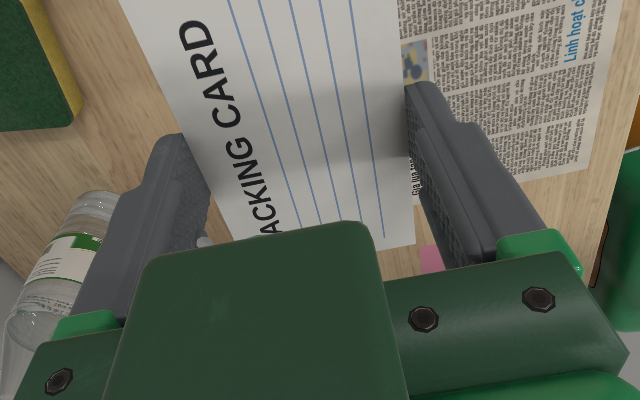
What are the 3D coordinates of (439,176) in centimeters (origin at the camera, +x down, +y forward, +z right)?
(-0.6, 10.8, 3.0)

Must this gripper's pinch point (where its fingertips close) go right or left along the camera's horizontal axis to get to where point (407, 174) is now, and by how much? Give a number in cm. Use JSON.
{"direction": "right", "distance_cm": 4.1}

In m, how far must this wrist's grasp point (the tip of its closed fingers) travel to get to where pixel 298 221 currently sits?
0.037

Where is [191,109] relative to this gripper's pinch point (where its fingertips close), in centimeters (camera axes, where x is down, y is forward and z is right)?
(-0.9, -1.4, -3.5)

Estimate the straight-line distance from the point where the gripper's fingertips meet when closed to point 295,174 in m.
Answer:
0.013

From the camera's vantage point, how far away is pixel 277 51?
0.132 m

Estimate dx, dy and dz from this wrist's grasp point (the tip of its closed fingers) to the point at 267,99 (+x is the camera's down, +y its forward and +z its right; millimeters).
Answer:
(-12, -15, -10)

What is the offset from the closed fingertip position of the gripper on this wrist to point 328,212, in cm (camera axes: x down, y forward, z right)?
(2.6, 2.0, 1.1)

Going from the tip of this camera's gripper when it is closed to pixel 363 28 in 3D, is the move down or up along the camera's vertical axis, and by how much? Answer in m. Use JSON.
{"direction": "up", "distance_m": 0.030}

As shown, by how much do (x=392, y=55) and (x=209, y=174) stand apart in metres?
0.077

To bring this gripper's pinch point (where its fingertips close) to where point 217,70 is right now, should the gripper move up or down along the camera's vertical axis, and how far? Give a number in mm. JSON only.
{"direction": "up", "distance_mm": 19}

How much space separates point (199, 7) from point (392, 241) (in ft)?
0.392

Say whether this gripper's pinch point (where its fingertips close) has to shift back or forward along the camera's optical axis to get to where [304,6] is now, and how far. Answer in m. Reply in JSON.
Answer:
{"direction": "back", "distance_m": 0.033}

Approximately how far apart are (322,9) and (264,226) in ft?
0.291

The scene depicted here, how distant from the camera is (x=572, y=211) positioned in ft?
1.550

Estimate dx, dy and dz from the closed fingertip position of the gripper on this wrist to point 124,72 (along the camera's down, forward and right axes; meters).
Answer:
(-0.080, 0.187, -0.148)

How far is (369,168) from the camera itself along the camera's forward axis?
0.537ft

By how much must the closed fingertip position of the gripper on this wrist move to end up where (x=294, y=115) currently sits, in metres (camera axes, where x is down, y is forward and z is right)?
(-0.008, -0.010, -0.002)

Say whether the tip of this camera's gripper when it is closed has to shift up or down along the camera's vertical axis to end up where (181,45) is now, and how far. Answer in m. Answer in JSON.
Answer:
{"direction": "up", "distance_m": 0.025}

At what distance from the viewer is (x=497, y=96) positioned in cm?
37.7
